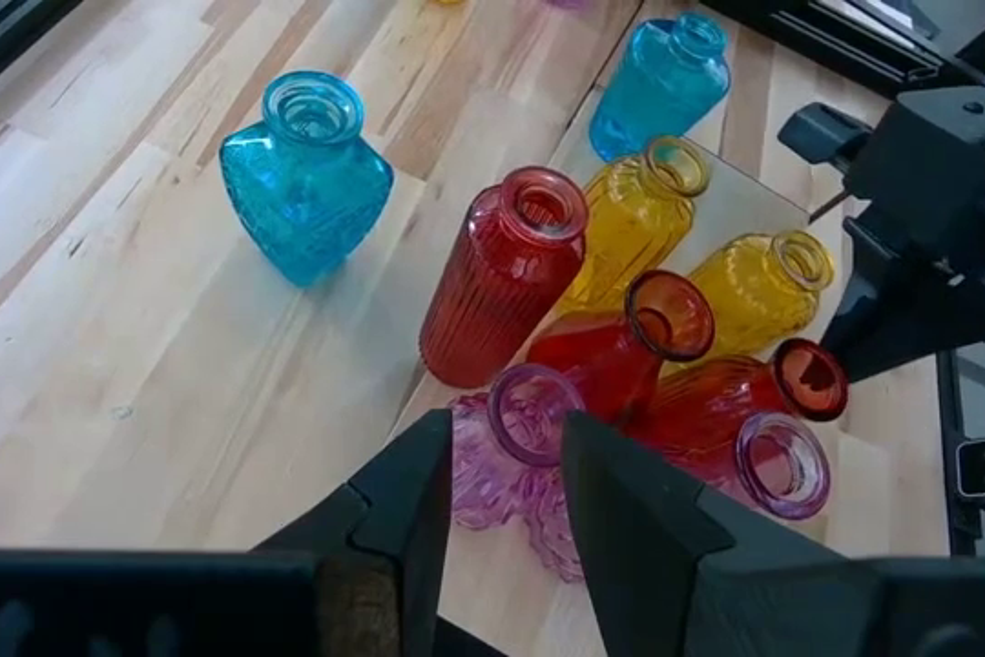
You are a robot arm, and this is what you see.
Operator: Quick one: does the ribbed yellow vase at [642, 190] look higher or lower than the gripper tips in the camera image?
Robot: higher
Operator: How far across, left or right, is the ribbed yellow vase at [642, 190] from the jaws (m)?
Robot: right 0.078
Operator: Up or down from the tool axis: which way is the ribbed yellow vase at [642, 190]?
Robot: up
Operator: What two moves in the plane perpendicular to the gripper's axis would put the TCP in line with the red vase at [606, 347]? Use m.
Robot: right 0.057, down 0.044
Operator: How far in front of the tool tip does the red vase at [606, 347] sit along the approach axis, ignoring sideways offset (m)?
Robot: 0.160
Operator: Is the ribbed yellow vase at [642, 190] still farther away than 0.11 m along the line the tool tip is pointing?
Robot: yep
